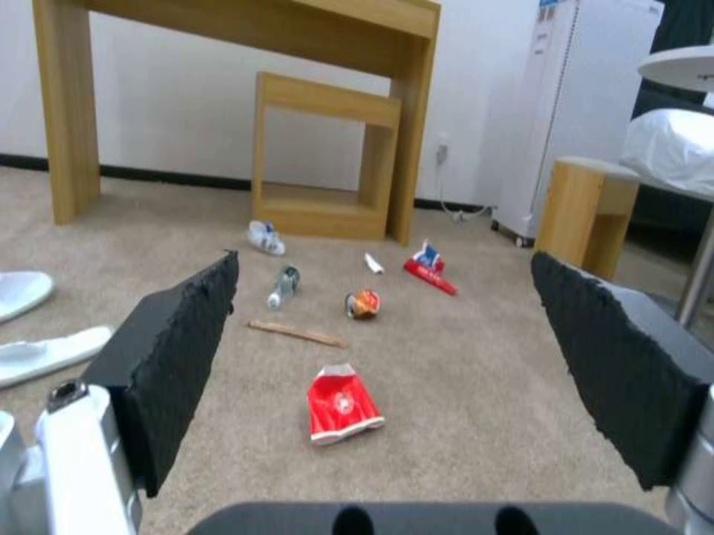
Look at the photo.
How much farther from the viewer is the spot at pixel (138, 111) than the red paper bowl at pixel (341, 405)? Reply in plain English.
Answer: Roughly 106.4 centimetres farther from the camera.
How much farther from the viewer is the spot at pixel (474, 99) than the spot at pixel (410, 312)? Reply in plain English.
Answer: Roughly 114.6 centimetres farther from the camera.
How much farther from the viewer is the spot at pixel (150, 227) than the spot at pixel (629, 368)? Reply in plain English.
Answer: Roughly 124.9 centimetres farther from the camera.
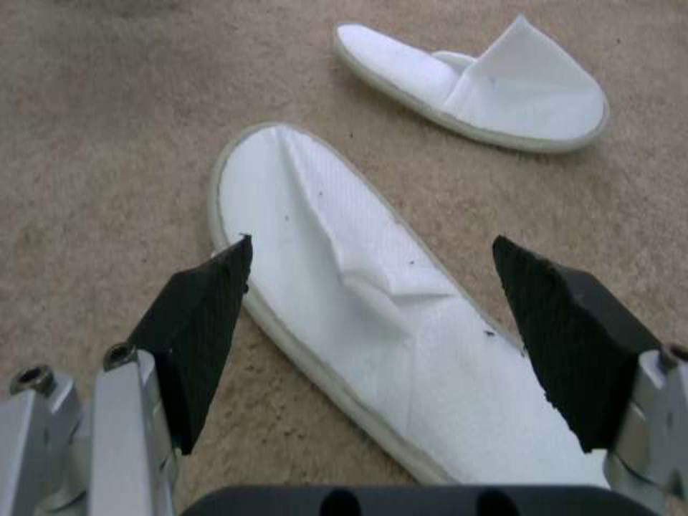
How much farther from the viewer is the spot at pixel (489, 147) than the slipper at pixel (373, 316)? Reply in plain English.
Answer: Roughly 12.1 centimetres farther from the camera.
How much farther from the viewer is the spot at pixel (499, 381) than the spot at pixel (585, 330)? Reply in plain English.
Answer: Roughly 7.2 centimetres farther from the camera.
